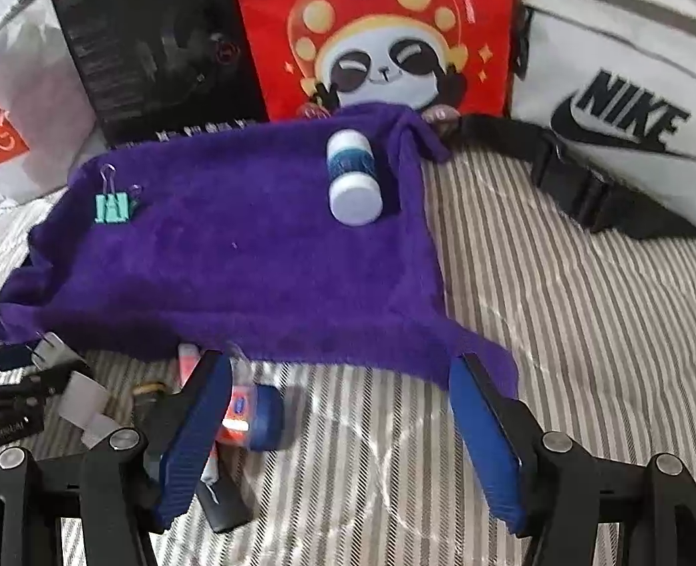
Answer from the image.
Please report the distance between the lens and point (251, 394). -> 20.3 centimetres
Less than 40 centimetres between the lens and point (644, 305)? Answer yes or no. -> yes
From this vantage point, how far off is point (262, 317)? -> 21.2 centimetres
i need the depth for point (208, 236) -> 30.6 centimetres
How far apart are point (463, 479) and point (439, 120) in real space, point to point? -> 29.7 centimetres
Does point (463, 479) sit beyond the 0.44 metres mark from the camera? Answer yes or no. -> no
